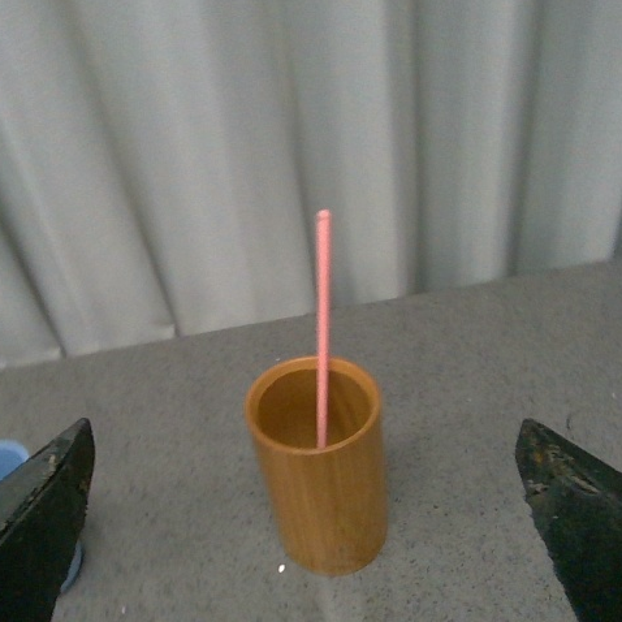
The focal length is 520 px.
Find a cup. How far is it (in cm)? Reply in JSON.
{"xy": [325, 491], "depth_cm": 29.8}
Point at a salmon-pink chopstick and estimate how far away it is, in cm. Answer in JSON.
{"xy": [323, 217], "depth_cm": 31.6}
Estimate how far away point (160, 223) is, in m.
0.568
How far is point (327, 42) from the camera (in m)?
0.482
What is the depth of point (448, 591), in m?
0.333
